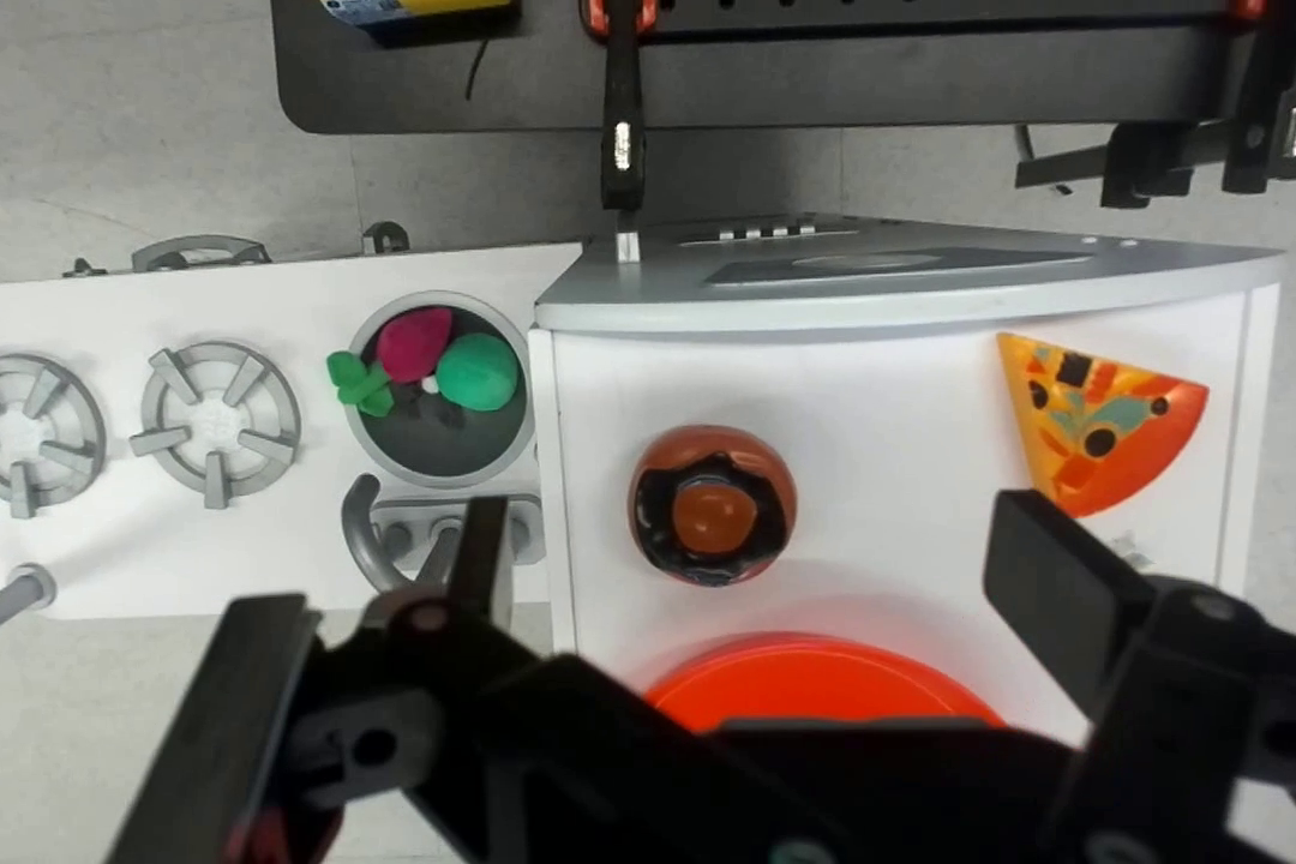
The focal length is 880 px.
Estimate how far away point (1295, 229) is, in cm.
106.5
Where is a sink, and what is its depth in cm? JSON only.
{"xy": [447, 450], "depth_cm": 75.8}
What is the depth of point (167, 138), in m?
1.128
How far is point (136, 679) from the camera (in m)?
1.346
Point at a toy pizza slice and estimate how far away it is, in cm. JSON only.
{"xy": [1104, 420], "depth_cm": 29.9}
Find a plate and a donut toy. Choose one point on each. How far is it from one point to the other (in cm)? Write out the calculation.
Plate: at (823, 691), depth ~ 34.0 cm
Donut toy: at (713, 505), depth ~ 30.8 cm
Offset in the image plane ~ 8.8 cm
Depth offset = 34.0 - 30.8 = 3.2 cm
Distance = sqrt(offset in the image plane**2 + depth offset**2) = sqrt(8.8**2 + 3.2**2) = 9.4 cm
